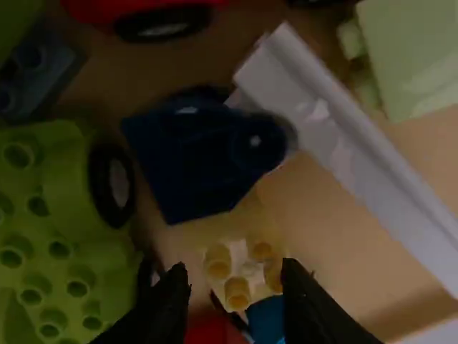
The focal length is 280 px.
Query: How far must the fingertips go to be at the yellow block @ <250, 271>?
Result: 8 mm.
